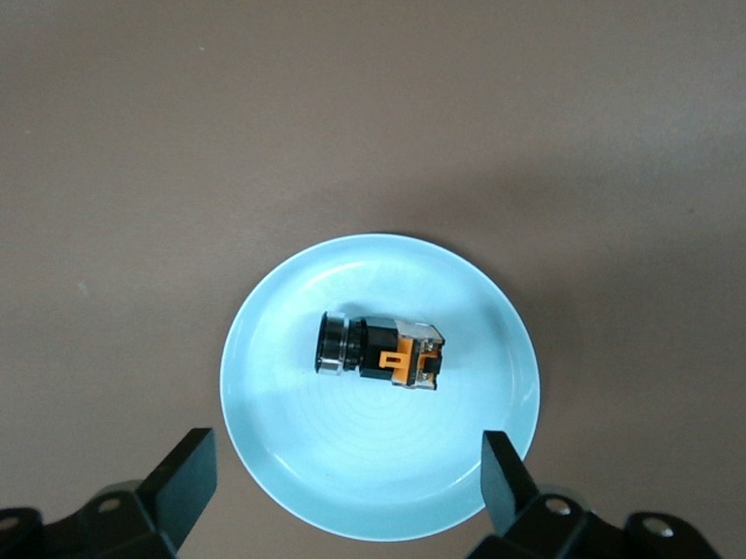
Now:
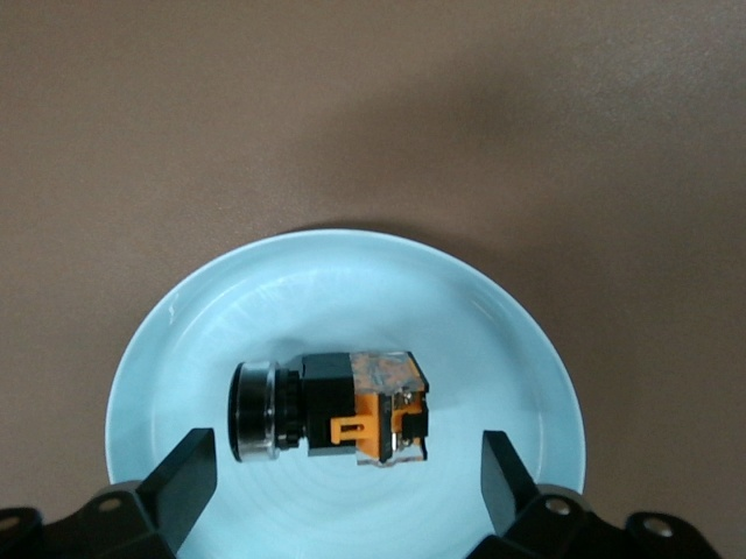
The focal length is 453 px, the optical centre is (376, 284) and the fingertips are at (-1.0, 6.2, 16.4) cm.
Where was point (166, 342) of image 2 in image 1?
[271, 295]
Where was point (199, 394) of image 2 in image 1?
[285, 334]
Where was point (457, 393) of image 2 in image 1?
[459, 358]
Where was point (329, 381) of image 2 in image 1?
[382, 329]
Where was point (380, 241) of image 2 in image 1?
[425, 247]
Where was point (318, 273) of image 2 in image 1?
[381, 263]
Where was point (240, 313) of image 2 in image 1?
[325, 283]
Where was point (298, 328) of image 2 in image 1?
[361, 299]
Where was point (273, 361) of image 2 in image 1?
[346, 314]
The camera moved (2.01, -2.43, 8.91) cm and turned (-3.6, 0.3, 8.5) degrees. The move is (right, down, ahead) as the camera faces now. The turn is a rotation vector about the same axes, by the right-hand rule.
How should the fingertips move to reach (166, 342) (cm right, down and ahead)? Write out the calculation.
Same point in image 1: (271, 295)
Lens distortion: small
Without the rotation = (271, 295) rotated by (3.6, -0.3, -8.5) degrees = (269, 282)
Shift in x = 269 − 166 = 103 px
Pixels from centre = 269 − 376 = -107 px
Depth = (focal length × move right − pixels from centre × move ahead) / shift = (453 × 2.01 − (-107) × 8.91) / 103 = (910.53 − (-953.37)) / 103 = 1863.9 / 103 = 18.1 cm
Right of the camera = (x − centre x) × depth / focal length = (166 − 376) × 18.1 / 453 = -8.4 cm
Down from the camera = (y − centre y) × depth / focal length = (342 − 284) × 18.1 / 453 = 2.3 cm
Offset = (right, down, depth) − fingertips = (-8.4, 2.3, 18.1) − (-1.0, 6.2, 16.4) = (-7.4, -3.9, 1.7) cm
Between the fingers? no
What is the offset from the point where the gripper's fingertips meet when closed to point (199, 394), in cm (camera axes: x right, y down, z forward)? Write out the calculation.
Same point in image 1: (285, 334)
Lens distortion: small
Without the rotation = (285, 334) rotated by (3.6, -0.3, -8.5) degrees = (289, 318)
Shift in x = 289 − 199 = 90 px
Pixels from centre = 289 − 376 = -87 px
Depth = (focal length × move right − pixels from centre × move ahead) / shift = (453 × 2.01 − (-87) × 8.91) / 90 = (910.53 − (-775.17)) / 90 = 1685.7 / 90 = 18.7 cm
Right of the camera = (x − centre x) × depth / focal length = (199 − 376) × 18.7 / 453 = -7.3 cm
Down from the camera = (y − centre y) × depth / focal length = (394 − 284) × 18.7 / 453 = 4.5 cm
Offset = (right, down, depth) − fingertips = (-7.3, 4.5, 18.7) − (-1.0, 6.2, 16.4) = (-6.3, -1.7, 2.3) cm
Between the fingers? no
